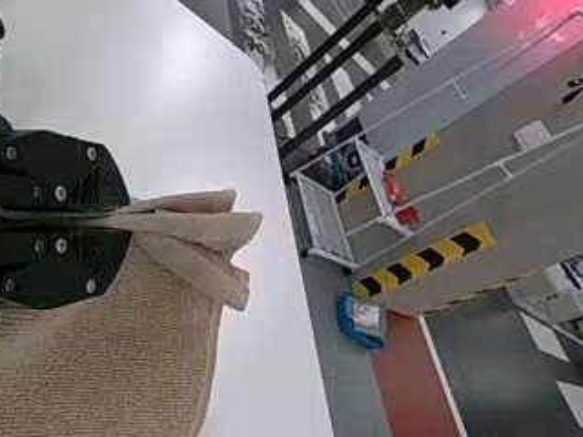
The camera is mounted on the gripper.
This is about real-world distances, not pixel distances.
How much is the distance from point column 359, row 172 to point column 571, row 201? -> It comes to 1.16 m.
How much is the distance from point column 512, row 343 to point column 327, row 352? -> It comes to 3.76 m.
How much is the distance from point column 352, row 355 to point column 357, row 88? -> It comes to 1.41 m.
Depth of point column 359, row 172 from the viewer? -> Its depth is about 2.65 m.
Along the viewing direction, how far away is point column 571, row 201? -> The depth is 1.82 m.
